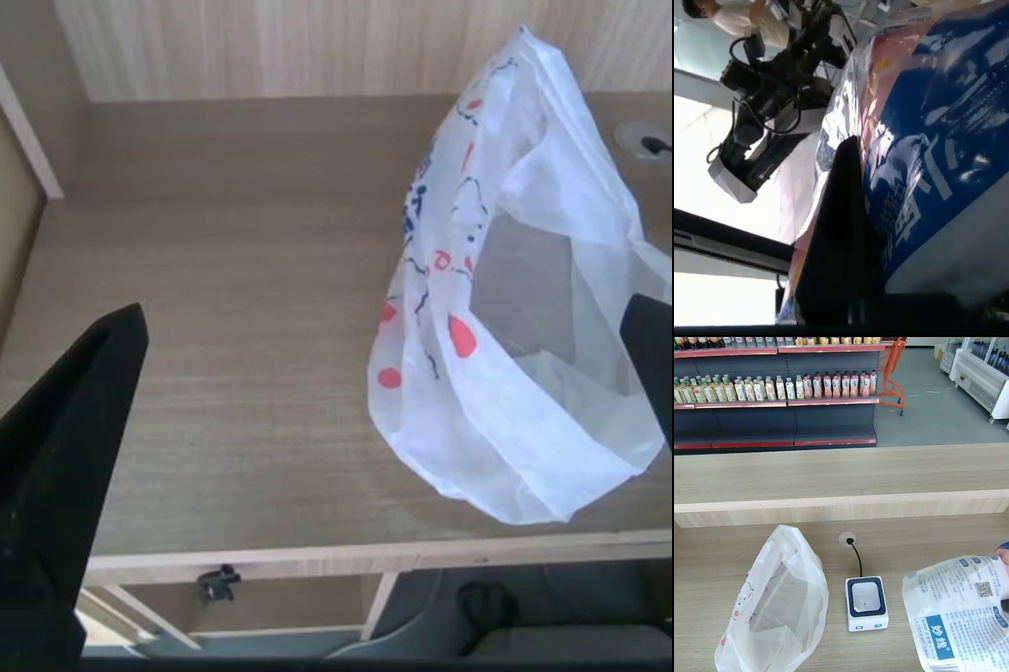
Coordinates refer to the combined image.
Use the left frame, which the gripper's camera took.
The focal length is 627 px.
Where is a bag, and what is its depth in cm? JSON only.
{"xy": [521, 319], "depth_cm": 46.4}
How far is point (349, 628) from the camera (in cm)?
89.5
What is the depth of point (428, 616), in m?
0.980
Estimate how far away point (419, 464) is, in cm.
36.5
